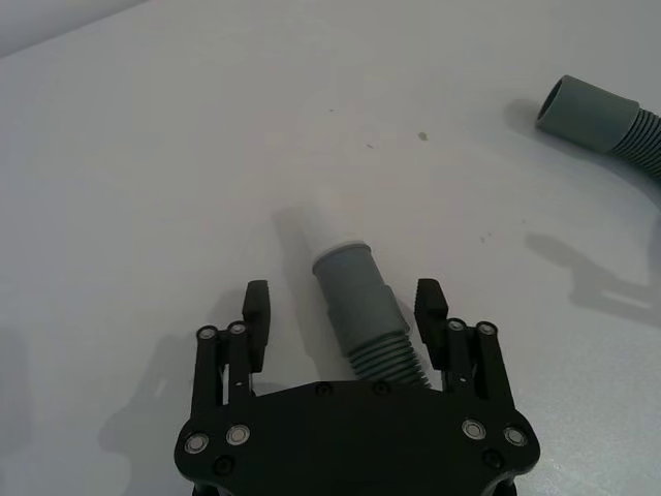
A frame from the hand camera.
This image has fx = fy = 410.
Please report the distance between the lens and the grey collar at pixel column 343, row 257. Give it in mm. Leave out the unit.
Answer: 159
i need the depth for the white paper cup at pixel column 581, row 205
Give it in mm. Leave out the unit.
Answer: not in the image
